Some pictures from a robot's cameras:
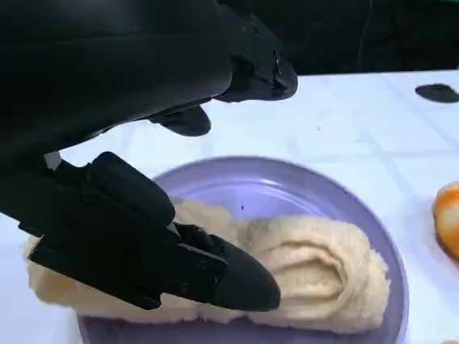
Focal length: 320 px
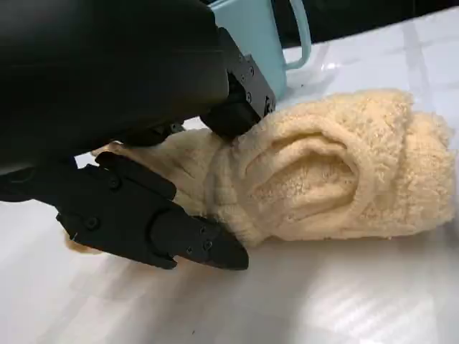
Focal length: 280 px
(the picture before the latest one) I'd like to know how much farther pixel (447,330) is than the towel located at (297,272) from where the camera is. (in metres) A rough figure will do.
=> 0.03
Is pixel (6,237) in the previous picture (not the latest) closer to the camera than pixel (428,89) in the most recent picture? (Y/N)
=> N.
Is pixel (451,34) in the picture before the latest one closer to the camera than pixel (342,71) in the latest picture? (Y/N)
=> N.
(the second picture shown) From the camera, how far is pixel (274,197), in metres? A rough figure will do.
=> 0.12
